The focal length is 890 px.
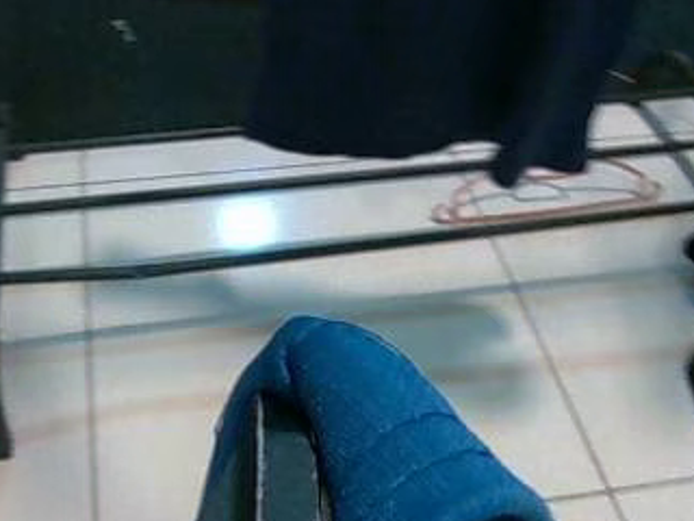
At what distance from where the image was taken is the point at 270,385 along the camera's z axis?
102 millimetres

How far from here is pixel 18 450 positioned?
966 mm

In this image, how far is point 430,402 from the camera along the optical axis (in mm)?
91

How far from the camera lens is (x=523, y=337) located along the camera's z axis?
45.10 inches

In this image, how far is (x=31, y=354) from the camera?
1046mm

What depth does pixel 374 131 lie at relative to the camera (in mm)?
889

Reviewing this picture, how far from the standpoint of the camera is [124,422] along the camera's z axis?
1002 millimetres

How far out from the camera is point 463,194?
129.5 cm

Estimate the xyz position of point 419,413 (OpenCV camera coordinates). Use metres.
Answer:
(0.007, 0.015, 0.089)

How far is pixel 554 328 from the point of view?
1.162 m

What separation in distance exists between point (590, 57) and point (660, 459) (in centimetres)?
51.0

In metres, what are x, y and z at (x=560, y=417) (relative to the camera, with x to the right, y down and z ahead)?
(0.250, 0.185, 1.076)

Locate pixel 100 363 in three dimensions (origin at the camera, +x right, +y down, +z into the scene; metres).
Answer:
(-0.300, 0.125, 1.050)

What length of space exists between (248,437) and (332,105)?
0.799 m
